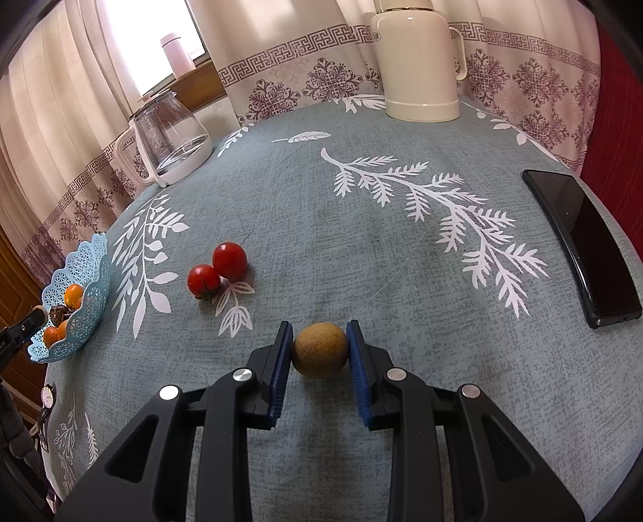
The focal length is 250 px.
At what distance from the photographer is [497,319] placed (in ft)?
0.36

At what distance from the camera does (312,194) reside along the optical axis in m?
0.23

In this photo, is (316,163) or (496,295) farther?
(316,163)

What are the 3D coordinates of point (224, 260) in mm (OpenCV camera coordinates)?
(-71, -3, 175)

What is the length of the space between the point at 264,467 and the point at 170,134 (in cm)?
56.0

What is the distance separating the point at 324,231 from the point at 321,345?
4.24 inches

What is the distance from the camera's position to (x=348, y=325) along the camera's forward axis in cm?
12.0

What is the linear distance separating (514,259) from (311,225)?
0.522 ft

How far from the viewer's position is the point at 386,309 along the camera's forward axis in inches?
5.36

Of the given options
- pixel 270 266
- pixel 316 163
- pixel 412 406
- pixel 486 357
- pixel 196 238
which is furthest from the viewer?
pixel 316 163

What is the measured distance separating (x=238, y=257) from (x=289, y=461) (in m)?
0.14

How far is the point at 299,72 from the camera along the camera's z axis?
0.46 metres

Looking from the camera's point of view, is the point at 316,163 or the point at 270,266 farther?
the point at 316,163

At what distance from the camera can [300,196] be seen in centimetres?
23.6

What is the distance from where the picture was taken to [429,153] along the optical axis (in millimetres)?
229

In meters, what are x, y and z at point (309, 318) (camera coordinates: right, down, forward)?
(-0.006, 0.032, 0.147)

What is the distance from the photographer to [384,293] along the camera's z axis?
143 mm
